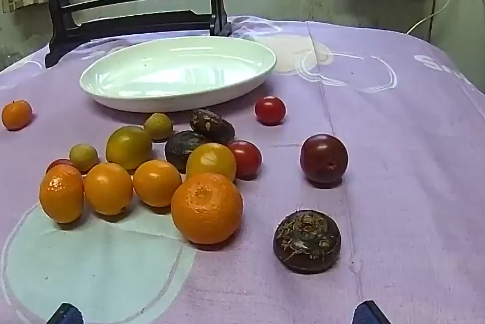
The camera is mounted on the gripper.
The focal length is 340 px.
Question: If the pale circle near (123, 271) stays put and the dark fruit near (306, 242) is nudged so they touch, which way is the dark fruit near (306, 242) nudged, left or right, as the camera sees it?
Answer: Left

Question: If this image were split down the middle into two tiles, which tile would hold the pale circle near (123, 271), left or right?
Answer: Left

